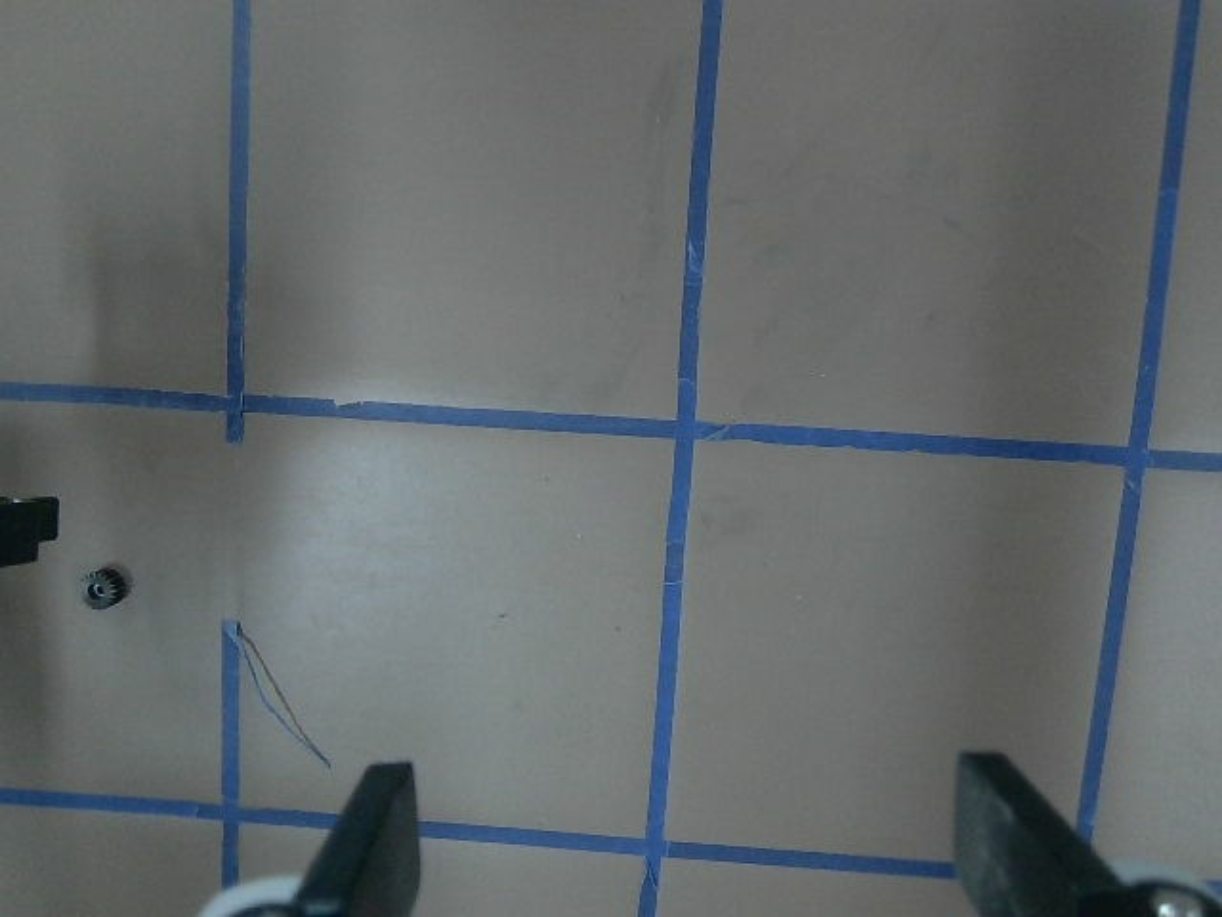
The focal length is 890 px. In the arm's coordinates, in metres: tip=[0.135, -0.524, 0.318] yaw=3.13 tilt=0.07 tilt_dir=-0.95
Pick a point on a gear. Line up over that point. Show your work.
Gear: pixel (104, 587)
Going straight down, the gripper lands at: (665, 534)
Offset right in the image ≈ -0.313 m
Offset up in the image ≈ -0.023 m
Image right, in the arm's axes = (cos(yaw), sin(yaw)) = (cos(3.13), sin(3.13)) = (-1.000, 0.012)
Image up, in the arm's axes = (-sin(yaw), cos(yaw)) = (-0.012, -1.000)
Move = offset right × image right + offset up × image up = -0.313 × (-1.000, 0.012) + (-0.023) × (-0.012, -1.000) = (0.313, 0.019) m
Target = tip + move = (0.135, -0.524) + (0.313, 0.019) = (0.448, -0.505) m
Distance to move = √(0.313² + 0.019²) = 0.314 m
Lined up before the move (within 0.02 m)? 0.314 ≥ 0.02, so no
